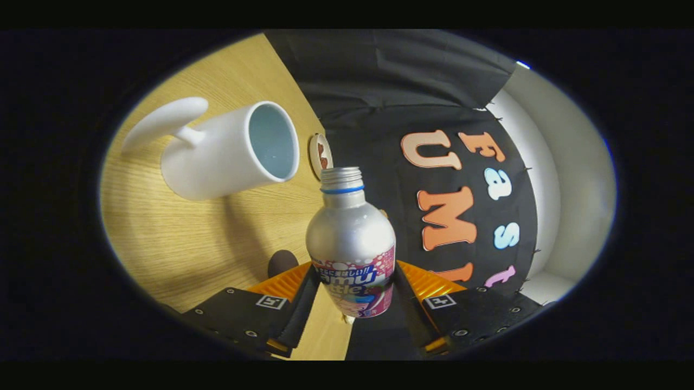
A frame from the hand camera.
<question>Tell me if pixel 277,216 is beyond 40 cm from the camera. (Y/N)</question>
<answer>N.</answer>
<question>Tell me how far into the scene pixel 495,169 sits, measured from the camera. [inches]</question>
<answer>29 in, roughly.</answer>
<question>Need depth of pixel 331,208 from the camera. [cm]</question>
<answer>It's 11 cm away.</answer>
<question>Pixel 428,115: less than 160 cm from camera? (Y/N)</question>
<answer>Y.</answer>
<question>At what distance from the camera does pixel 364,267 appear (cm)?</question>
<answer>Looks like 10 cm.</answer>
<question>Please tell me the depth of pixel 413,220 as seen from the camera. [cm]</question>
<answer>Estimated at 79 cm.</answer>
